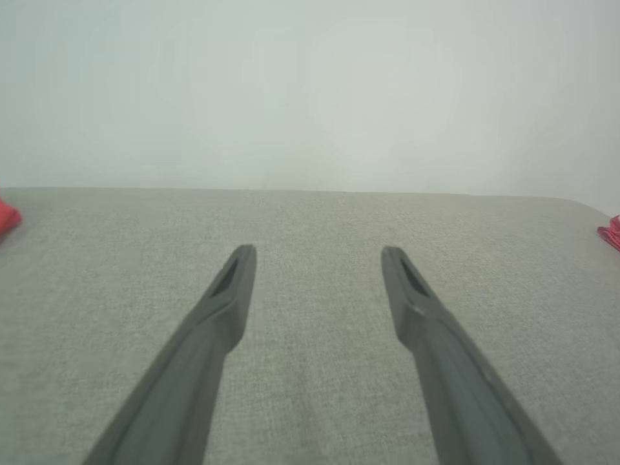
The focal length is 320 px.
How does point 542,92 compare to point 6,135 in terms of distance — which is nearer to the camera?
point 6,135

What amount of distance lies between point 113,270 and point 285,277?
0.13 m

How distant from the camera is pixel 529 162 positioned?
0.71 metres

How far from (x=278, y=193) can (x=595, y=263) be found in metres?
0.38

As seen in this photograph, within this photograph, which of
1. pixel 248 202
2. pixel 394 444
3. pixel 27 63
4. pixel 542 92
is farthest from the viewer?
pixel 542 92

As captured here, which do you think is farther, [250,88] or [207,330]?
[250,88]

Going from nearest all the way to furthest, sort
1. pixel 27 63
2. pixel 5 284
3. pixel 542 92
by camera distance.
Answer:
1. pixel 5 284
2. pixel 27 63
3. pixel 542 92

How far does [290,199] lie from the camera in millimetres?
375

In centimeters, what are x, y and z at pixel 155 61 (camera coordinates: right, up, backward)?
(-22.4, 24.8, -43.6)

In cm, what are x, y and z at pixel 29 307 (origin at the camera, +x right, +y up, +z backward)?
(-18.2, -4.9, -19.5)

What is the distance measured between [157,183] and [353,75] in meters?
0.38

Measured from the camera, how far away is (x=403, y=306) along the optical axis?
0.08 metres

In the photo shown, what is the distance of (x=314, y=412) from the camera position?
0.17m

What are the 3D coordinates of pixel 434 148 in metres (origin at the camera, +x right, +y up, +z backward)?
(0.254, 0.171, -0.632)

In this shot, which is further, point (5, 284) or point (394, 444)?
point (5, 284)

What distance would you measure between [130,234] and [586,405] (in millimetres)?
363

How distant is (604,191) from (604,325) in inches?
32.84

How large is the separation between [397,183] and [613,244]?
0.35 meters

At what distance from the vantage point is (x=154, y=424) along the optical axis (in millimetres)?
54

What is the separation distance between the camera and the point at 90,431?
0.14 meters

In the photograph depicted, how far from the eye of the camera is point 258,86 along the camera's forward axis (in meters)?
0.49

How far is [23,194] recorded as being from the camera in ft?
1.06

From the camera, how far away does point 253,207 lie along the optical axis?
0.34 m
